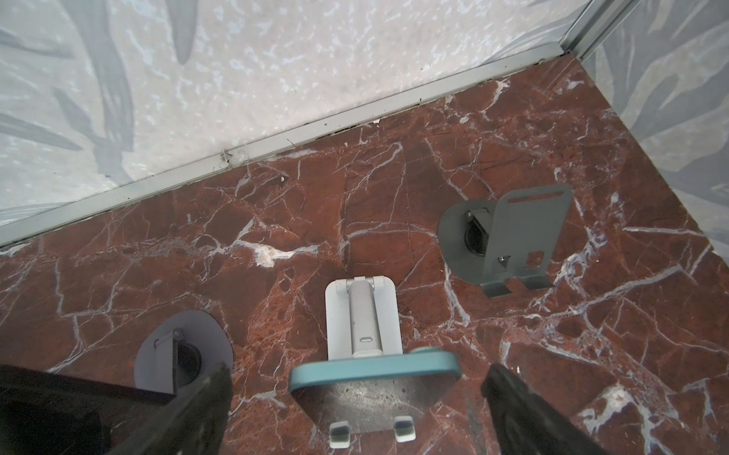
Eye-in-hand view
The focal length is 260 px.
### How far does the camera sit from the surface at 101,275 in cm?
Approx. 25.3 cm

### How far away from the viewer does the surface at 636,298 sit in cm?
Approx. 25.0 cm

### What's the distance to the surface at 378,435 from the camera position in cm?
Approx. 21.9 cm

